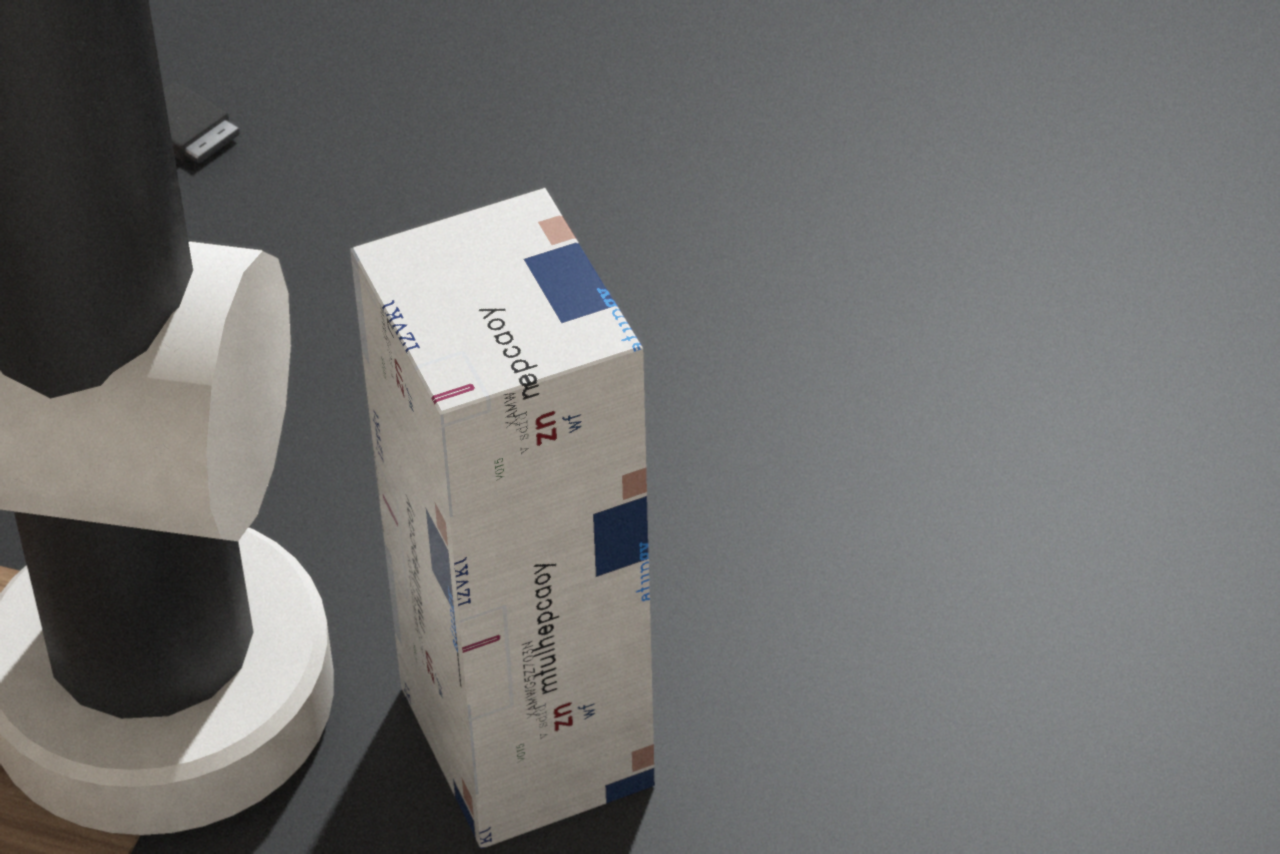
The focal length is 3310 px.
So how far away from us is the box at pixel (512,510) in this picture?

100.0 cm

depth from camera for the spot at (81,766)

109.7 cm

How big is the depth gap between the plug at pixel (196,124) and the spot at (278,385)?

28.7 cm

